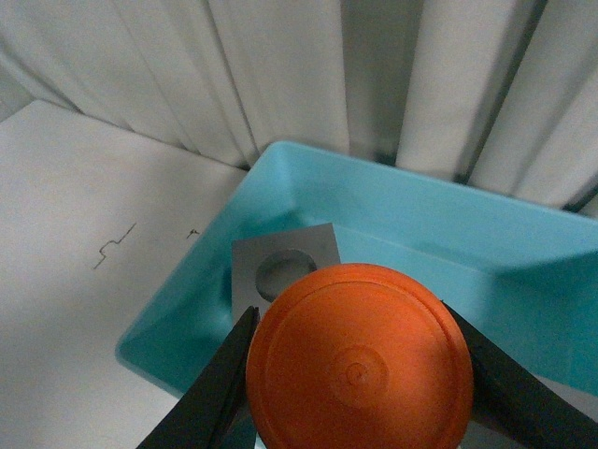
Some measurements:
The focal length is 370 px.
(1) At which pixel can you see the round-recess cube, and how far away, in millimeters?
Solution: (x=281, y=267), 304 millimetres
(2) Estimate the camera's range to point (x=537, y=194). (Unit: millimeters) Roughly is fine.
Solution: ~285 millimetres.
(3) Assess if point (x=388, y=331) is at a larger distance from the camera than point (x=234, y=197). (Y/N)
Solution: N.
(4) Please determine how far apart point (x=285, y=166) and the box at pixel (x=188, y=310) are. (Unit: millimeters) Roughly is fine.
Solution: ~170 millimetres.
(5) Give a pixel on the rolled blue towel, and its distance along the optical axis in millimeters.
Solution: I don't see the rolled blue towel anywhere in the frame.
